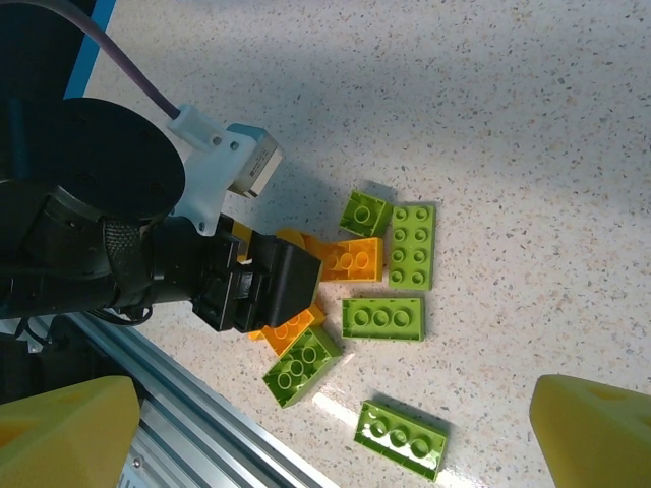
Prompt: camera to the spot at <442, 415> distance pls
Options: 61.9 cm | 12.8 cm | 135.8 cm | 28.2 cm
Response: 28.2 cm

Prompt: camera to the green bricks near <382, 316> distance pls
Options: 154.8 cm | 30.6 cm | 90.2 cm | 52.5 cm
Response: 30.6 cm

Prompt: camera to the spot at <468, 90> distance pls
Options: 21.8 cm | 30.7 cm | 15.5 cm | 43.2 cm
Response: 30.7 cm

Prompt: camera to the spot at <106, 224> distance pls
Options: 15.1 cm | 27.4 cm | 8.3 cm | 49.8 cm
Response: 15.1 cm

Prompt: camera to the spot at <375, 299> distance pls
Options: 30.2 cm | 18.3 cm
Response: 30.2 cm

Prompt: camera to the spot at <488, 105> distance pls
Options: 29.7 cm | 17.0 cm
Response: 29.7 cm

